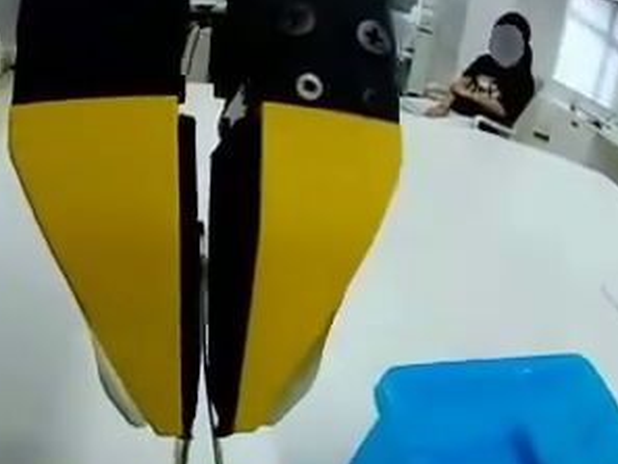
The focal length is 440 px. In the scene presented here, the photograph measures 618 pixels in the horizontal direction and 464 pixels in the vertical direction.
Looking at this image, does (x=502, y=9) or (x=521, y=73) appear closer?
(x=521, y=73)

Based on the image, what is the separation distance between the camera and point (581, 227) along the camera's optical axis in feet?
1.628

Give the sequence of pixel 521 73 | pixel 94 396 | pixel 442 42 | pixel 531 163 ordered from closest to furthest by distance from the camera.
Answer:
pixel 94 396, pixel 531 163, pixel 521 73, pixel 442 42

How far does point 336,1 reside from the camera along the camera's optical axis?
0.188 feet

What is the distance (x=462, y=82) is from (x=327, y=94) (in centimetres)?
247.9

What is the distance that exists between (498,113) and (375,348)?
2166 millimetres

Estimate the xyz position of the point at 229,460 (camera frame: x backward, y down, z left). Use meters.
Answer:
(-0.147, 0.086, 0.027)

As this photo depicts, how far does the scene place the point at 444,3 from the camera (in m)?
4.028

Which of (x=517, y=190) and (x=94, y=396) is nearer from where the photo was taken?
(x=94, y=396)

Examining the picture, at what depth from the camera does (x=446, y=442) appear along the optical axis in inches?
6.48

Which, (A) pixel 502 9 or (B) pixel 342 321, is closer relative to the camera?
(B) pixel 342 321

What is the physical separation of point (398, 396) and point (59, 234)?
11.9 centimetres

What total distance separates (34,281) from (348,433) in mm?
177

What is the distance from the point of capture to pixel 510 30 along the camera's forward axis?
74.77 inches

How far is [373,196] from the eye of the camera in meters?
0.058

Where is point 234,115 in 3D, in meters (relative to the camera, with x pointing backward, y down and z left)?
(-0.060, -0.017, 0.010)

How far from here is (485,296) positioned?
0.964 feet

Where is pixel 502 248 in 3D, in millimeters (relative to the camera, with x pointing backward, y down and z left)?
(-366, 9, -173)

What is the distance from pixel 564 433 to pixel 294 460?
0.428 ft

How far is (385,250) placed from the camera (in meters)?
0.309

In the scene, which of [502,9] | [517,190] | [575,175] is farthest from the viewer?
[502,9]

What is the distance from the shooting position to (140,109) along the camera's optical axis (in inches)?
1.84

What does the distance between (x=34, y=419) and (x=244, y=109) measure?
153mm
